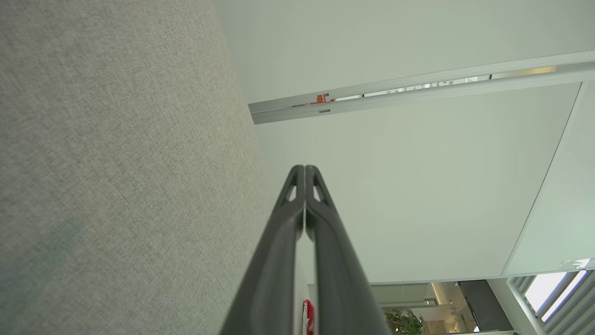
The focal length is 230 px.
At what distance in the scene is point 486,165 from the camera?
790 mm

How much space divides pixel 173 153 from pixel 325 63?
1.808 ft

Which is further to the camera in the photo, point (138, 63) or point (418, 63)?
point (418, 63)

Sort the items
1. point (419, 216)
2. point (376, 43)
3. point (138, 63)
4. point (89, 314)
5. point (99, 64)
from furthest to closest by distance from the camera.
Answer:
point (419, 216), point (376, 43), point (138, 63), point (99, 64), point (89, 314)

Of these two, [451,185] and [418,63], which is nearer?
[418,63]

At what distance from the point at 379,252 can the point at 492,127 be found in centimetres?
67.7

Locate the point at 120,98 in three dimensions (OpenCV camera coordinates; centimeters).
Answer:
(-12.7, -4.2, 15.7)

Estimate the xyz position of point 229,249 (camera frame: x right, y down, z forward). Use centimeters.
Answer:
(-8.2, 10.9, 26.9)

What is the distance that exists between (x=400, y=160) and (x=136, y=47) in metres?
0.795

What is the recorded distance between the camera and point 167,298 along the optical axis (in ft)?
0.576

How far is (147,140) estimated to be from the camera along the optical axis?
0.575ft

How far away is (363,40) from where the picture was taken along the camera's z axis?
60.6cm

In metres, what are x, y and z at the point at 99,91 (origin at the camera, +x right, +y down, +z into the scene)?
(-0.131, -0.044, 0.143)

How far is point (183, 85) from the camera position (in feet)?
0.740

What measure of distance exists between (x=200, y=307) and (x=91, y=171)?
15.9 cm

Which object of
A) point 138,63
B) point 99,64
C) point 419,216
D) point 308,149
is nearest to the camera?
point 99,64

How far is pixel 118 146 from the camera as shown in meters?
0.152

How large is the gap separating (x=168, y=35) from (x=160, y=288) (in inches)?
8.89

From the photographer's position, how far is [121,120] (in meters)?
0.155

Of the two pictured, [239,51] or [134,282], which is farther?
[239,51]

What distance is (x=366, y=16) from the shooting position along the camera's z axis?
57.7 centimetres

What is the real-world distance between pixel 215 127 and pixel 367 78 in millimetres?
523

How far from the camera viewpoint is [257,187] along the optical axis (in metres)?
0.381
